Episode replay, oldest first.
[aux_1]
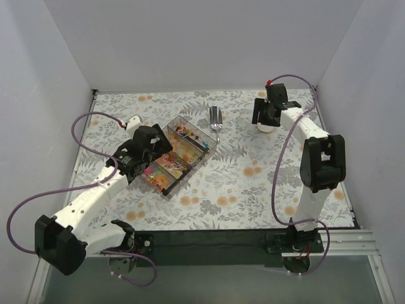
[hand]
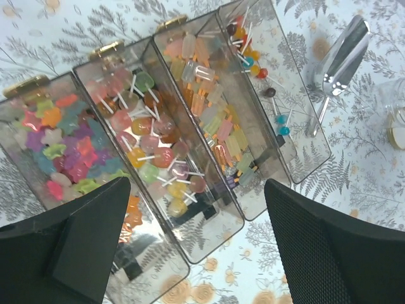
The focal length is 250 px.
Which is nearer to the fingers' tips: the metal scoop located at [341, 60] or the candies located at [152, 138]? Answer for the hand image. candies
